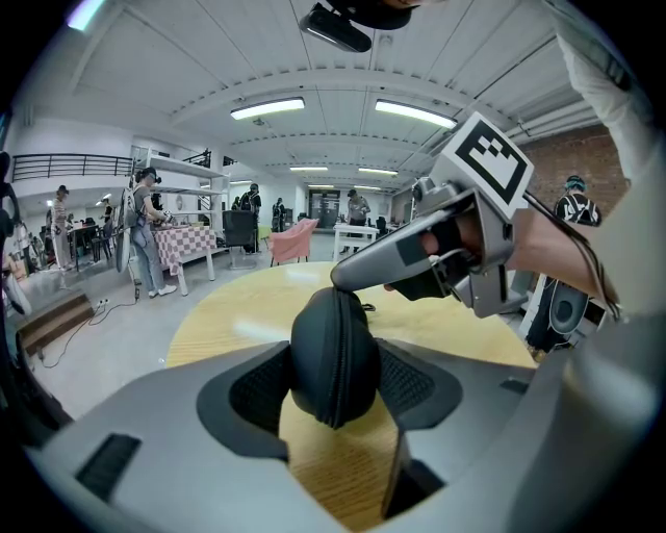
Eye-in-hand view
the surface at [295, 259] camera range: 9.9 ft.
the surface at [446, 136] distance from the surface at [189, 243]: 15.4 ft.
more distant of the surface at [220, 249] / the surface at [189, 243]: The surface at [220, 249].
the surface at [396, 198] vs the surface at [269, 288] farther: The surface at [396, 198].
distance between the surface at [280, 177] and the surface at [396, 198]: 13.9 ft.
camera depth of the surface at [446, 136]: 7.4 ft.
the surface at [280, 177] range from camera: 16.1 ft.
